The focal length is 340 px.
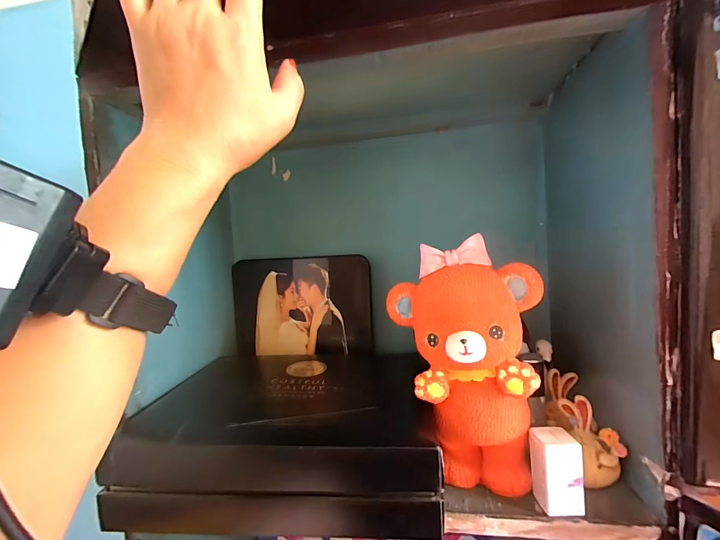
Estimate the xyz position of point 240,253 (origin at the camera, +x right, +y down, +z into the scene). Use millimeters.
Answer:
(-223, -30, 627)

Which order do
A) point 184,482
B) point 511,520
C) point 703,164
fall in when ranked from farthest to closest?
point 184,482
point 511,520
point 703,164

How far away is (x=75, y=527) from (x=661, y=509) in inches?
20.58

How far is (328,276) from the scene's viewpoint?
56.4 centimetres

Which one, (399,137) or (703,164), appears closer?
(703,164)

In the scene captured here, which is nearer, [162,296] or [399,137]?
[162,296]

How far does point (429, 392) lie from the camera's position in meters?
0.33

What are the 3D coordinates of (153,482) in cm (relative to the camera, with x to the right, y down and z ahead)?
(-22.1, 22.7, 36.1)

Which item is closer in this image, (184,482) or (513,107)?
(184,482)

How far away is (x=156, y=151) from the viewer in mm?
196

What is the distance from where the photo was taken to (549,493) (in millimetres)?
311

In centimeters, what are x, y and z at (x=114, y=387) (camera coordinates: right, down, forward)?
(-13.7, 6.5, 18.8)

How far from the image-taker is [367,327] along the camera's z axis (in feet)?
1.82

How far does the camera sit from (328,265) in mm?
565

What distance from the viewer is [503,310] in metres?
0.32

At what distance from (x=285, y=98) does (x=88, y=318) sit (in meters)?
0.18

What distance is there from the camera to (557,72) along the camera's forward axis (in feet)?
1.53

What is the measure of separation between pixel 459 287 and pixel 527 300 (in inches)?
2.66

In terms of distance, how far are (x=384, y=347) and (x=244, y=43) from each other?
45.6 centimetres

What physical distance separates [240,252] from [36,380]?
0.49 metres

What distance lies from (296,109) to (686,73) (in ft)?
1.01

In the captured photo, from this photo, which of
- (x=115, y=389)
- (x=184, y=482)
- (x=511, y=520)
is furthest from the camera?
(x=184, y=482)

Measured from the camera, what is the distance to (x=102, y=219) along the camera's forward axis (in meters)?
0.17
